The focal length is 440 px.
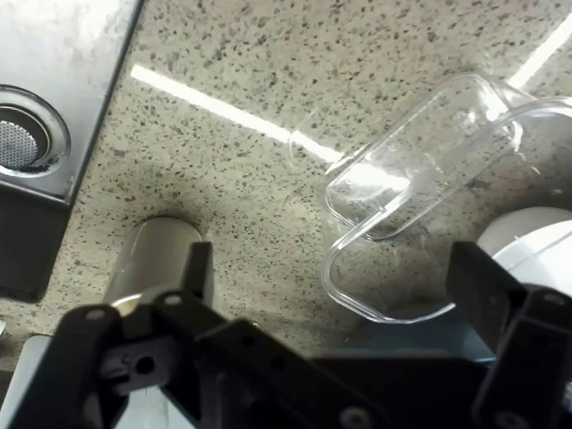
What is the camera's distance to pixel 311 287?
0.45m

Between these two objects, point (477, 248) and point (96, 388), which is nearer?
point (96, 388)

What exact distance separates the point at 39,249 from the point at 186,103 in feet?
0.86

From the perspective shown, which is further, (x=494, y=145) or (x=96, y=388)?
(x=494, y=145)

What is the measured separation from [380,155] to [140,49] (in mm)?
194

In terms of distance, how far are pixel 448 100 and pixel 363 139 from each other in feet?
0.21

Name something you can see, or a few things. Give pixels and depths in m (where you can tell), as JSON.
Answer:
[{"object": "cup", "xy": [156, 251], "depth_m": 0.317}, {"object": "clear box", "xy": [439, 179]}]

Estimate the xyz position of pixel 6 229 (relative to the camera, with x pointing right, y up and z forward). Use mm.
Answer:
(-296, -16, 442)

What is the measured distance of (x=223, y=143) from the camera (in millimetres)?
325

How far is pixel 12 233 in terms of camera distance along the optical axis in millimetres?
442

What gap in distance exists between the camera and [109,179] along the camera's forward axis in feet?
1.07

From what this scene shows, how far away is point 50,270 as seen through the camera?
0.39 metres

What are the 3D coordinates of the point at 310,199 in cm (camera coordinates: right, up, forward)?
(2.0, 1.3, 37.3)

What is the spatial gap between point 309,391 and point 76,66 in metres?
0.43

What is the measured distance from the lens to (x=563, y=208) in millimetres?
417

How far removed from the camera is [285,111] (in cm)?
31.6

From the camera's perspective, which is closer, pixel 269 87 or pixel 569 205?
pixel 269 87

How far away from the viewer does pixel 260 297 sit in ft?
1.46
